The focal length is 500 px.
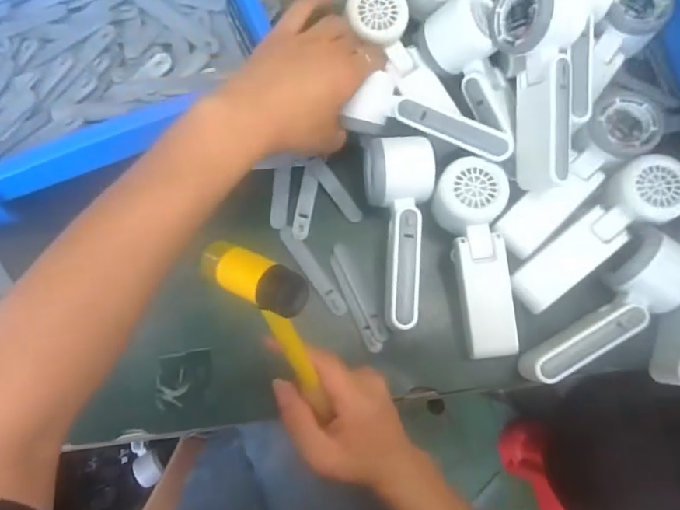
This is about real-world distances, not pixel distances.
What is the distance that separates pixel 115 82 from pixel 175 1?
0.314 ft

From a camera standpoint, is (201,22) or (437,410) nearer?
(201,22)

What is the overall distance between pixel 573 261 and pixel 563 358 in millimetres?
84

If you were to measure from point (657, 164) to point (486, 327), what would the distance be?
194 mm

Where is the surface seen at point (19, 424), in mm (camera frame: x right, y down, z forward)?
(-163, 86, 243)

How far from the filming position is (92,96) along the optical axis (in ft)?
1.370

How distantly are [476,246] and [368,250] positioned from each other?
0.093 metres

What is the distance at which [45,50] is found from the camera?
16.74 inches

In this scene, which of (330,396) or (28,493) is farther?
(330,396)

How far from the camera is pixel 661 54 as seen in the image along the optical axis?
506 mm

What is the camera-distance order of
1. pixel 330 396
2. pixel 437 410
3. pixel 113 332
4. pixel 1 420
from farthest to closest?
pixel 437 410 → pixel 330 396 → pixel 113 332 → pixel 1 420

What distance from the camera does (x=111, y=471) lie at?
886 mm

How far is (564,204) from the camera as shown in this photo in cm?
44.4

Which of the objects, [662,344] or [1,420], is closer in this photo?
[1,420]

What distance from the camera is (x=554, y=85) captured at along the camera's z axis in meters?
0.410

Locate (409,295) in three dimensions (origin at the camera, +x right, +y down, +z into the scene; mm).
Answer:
(57, 34, 417)

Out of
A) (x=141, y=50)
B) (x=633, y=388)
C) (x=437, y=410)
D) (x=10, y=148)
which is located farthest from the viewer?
(x=437, y=410)

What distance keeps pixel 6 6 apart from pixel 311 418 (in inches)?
17.36

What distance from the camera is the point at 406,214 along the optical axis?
0.421 m

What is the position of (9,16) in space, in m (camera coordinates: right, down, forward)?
(-0.290, -0.209, 0.431)

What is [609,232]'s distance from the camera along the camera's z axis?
433mm

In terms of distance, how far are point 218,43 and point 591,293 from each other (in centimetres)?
38.9

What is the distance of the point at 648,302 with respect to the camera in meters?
0.423
